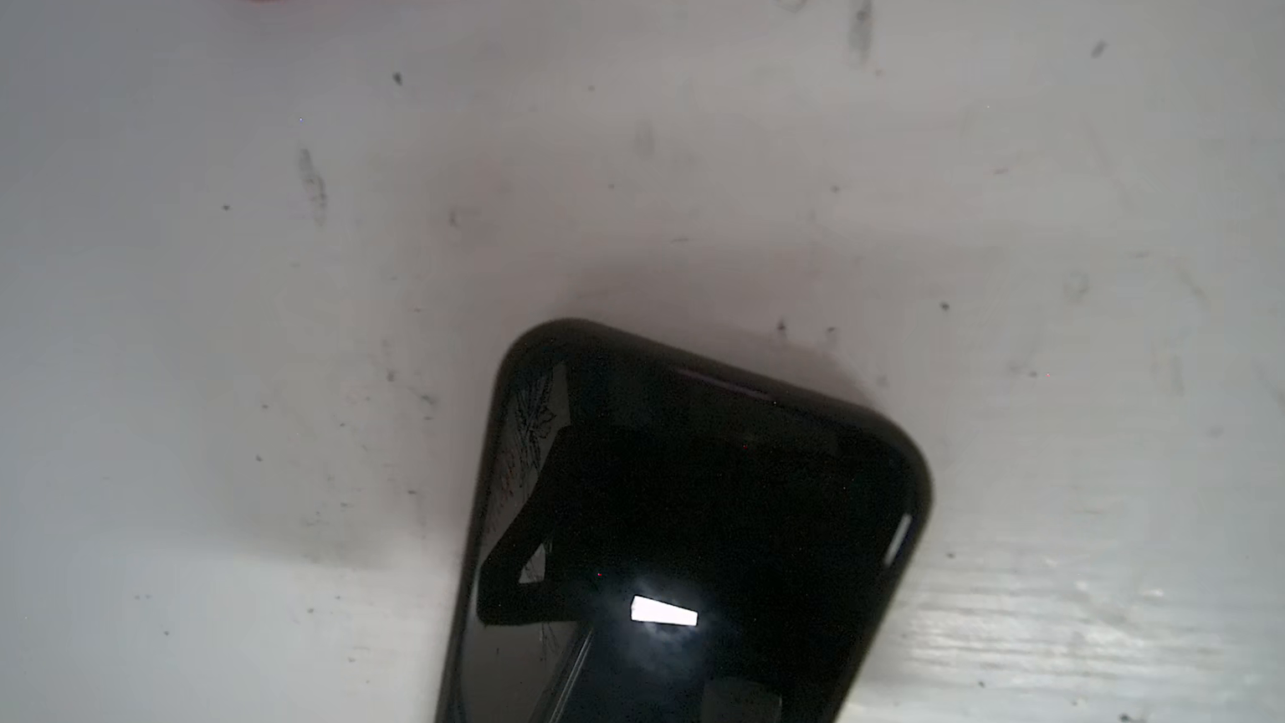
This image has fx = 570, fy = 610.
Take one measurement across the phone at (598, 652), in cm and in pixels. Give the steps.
Physical size: about 7.6 cm
Edge pixels: (454, 623), (840, 702)
Size in pixels = sqrt((840 - 454)^2 + (702 - 623)^2) = 394 px
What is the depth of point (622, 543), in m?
0.10
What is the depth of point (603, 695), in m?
0.11
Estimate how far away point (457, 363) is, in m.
0.11
